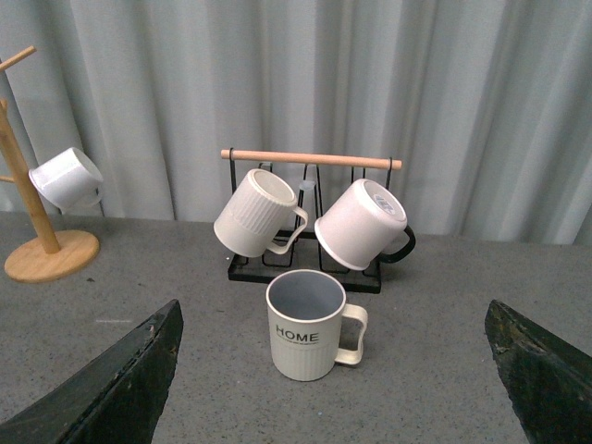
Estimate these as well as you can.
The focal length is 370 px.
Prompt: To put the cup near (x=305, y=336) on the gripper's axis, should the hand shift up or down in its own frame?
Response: down

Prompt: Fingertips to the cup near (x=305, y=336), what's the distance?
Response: 27.6 cm

